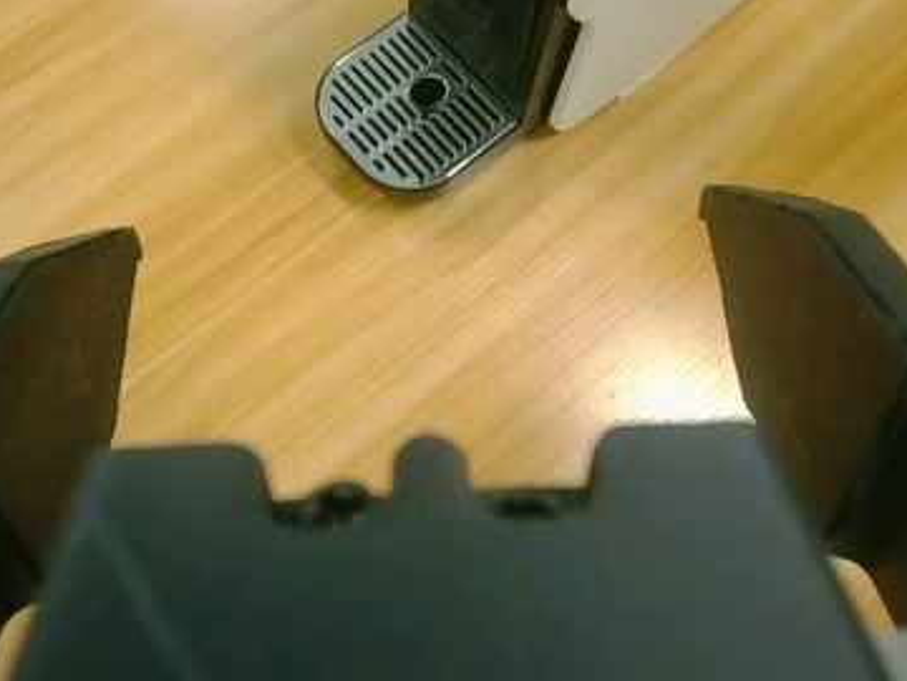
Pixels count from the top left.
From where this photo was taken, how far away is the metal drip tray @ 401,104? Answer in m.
It's about 0.362 m away.
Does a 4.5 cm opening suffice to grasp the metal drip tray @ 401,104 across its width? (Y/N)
N.
